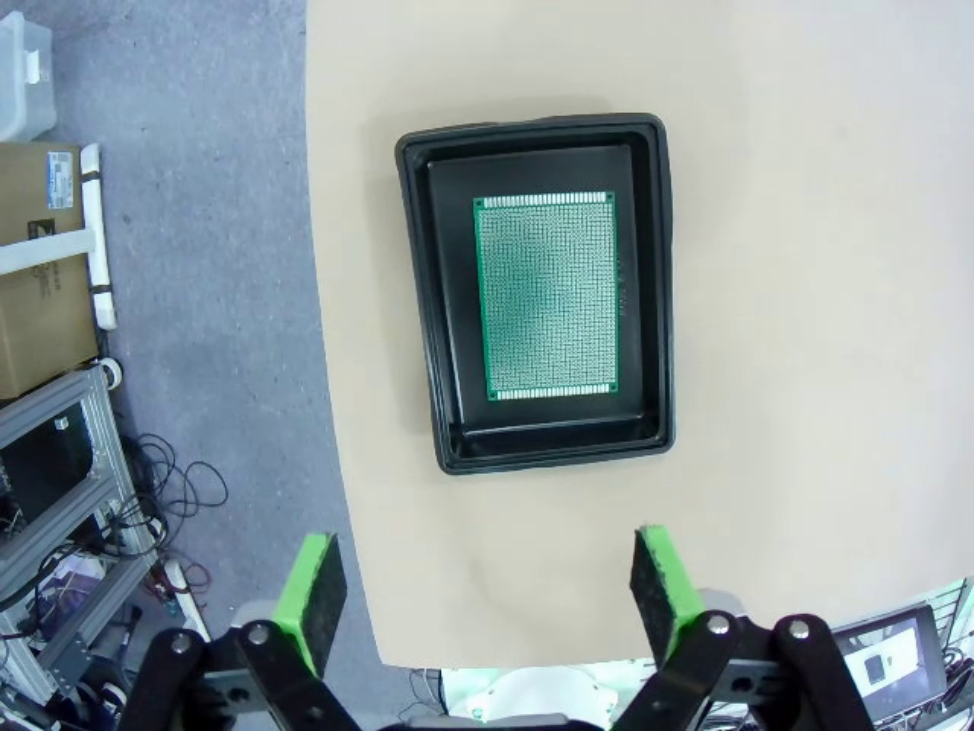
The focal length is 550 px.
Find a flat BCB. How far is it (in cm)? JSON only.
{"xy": [548, 296], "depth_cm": 31.1}
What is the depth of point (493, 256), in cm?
30.4
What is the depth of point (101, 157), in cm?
108.1
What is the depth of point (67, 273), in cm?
106.7
